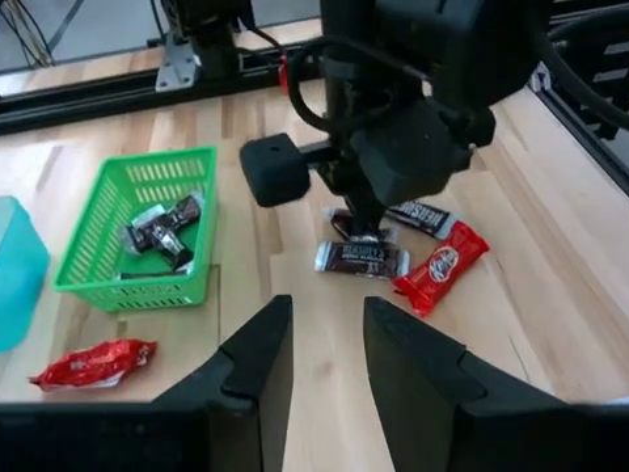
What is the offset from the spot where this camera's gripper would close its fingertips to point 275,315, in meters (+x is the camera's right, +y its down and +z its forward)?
(-0.012, -0.003, -0.019)

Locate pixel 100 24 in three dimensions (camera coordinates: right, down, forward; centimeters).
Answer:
(-151.4, -149.5, 290.4)

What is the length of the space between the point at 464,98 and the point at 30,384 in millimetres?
356

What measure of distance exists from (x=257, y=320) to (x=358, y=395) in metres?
0.224

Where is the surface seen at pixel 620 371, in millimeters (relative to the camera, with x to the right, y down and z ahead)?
(200, 89, 286)

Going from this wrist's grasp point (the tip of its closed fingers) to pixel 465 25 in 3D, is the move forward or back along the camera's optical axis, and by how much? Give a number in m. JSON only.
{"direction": "forward", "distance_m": 0.067}

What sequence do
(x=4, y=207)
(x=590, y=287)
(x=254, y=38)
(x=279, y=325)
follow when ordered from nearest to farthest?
(x=279, y=325) < (x=590, y=287) < (x=4, y=207) < (x=254, y=38)

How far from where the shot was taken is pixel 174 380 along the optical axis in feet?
1.002

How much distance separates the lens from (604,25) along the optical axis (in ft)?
1.819

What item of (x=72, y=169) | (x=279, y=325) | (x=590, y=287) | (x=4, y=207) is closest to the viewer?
(x=279, y=325)

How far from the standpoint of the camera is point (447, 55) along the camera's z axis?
7.45 inches

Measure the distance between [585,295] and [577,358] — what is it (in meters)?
0.054

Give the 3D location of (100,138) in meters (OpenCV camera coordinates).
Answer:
(-0.269, -0.123, 0.517)

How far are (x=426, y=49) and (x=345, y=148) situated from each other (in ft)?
0.331

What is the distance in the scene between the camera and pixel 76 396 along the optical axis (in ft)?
0.991

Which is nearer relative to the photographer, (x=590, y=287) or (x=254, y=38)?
(x=590, y=287)

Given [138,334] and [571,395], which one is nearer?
[571,395]

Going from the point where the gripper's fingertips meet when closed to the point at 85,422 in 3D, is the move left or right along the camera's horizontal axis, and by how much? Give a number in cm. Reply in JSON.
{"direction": "left", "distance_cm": 2.3}

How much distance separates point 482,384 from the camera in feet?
0.211

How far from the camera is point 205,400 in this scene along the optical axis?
57mm

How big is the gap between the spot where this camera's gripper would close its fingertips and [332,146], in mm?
208

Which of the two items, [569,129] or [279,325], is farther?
[569,129]

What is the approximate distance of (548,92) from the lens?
49.6 cm

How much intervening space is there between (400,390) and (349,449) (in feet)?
0.706

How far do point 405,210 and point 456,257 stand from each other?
6.5 centimetres

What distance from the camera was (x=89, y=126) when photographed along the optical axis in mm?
536

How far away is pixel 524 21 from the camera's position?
7.37 inches
